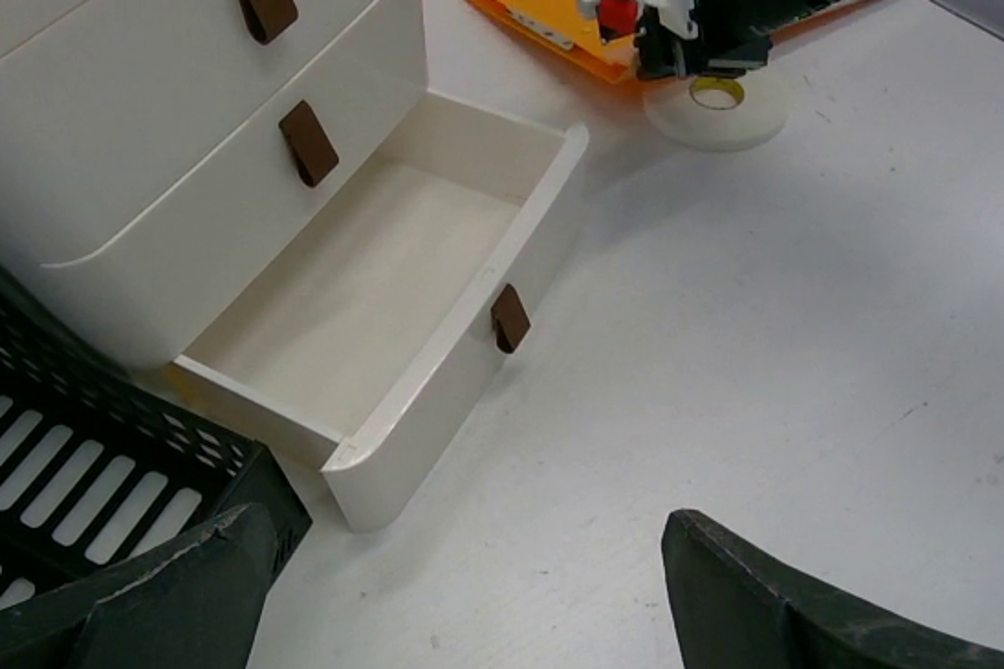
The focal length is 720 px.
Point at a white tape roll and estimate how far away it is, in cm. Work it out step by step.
Pixel: (706, 114)
Edge pixels: (654, 125), (788, 103)
Size in pixels = sqrt((788 - 654)**2 + (125 - 103)**2) = 136 px
True size ~ 10.8 cm
Distance from the camera = focal length * true size / size in pixels = 720 * 10.8 / 136 = 57.2 cm
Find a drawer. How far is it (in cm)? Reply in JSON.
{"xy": [140, 297], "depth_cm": 32.0}
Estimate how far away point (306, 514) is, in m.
0.38
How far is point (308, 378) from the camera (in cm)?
43.7
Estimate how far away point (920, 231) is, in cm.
48.5
